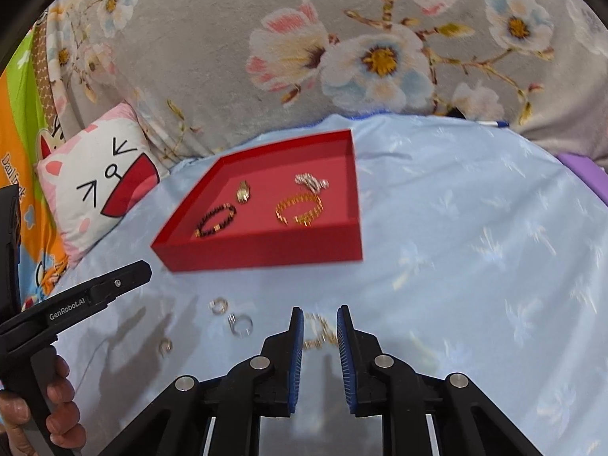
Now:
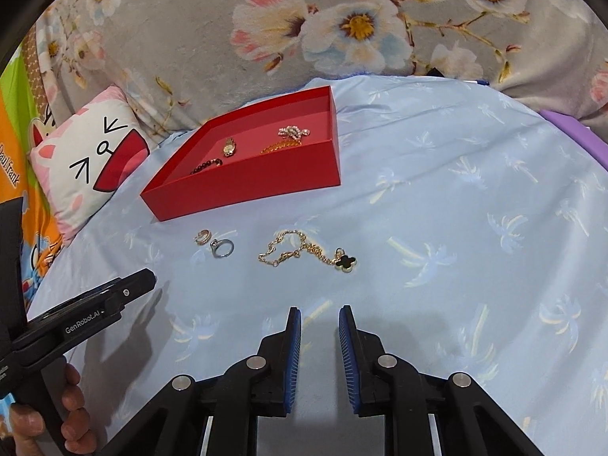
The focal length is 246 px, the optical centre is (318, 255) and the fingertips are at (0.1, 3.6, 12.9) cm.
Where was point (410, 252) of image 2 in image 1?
[429, 351]
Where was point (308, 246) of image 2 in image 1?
[330, 337]
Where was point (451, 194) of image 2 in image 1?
[472, 276]
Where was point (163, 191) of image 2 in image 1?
[175, 247]
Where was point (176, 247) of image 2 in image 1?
[190, 306]
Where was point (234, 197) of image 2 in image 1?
[250, 262]
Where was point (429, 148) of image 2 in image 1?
[453, 216]
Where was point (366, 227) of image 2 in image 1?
[388, 318]
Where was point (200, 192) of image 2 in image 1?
[215, 254]
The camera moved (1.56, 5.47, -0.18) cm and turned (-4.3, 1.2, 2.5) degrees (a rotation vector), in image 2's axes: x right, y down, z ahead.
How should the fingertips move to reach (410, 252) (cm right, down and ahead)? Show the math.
Same point in image 1: (429, 351)
Lens distortion: too large to triangulate
Estimated depth ~ 16.4 cm
Right of the camera ~ 6.4 cm
Down from the camera ~ -0.2 cm
Offset = (right, down, depth) - fingertips = (6.4, -0.2, 16.4) - (0.1, 3.6, 12.9) = (6.3, -3.8, 3.5) cm
Between the fingers? no
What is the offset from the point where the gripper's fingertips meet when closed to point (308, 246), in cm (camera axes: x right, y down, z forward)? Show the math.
Same point in image 1: (330, 337)
Lens distortion: small
Without the rotation = (330, 337) rotated by (4.3, -1.2, -2.5) degrees = (328, 316)
Shift in y = 316 - 246 = 70 px
Pixels from centre = 316 - 255 = 61 px
Depth = (focal length * move down - pixels from centre * move ahead) / shift = (246 * 5.47 - 61 * (-0.18)) / 70 = (1345.62 - (-10.98)) / 70 = 1356.6 / 70 = 19.4 cm
Right of the camera = (x - centre x) * depth / focal length = (308 - 318) * 19.4 / 246 = -0.8 cm
Down from the camera = (y - centre y) * depth / focal length = (246 - 255) * 19.4 / 246 = -0.7 cm
Offset = (right, down, depth) - fingertips = (-0.8, -0.7, 19.4) - (0.1, 3.6, 12.9) = (-0.9, -4.3, 6.5) cm
Between the fingers? no
